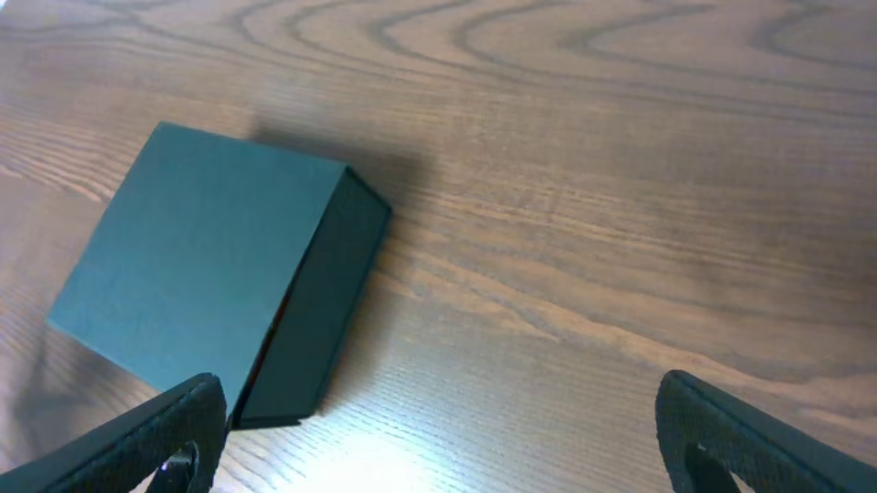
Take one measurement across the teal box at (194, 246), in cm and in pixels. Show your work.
Physical span ≈ 21.6 cm
Opposite edges: (110, 202), (345, 326)
Span in pixels = √((345 - 110)² + (326 - 202)²) = 266 px
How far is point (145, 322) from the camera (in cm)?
30.7
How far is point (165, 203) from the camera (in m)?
0.339
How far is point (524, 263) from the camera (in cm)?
32.9
